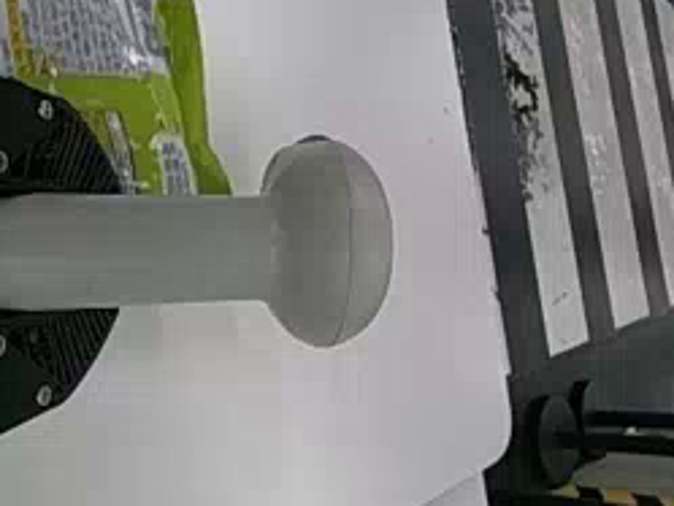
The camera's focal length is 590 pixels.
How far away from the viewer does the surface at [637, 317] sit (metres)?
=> 3.131
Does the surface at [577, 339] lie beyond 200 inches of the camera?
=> no
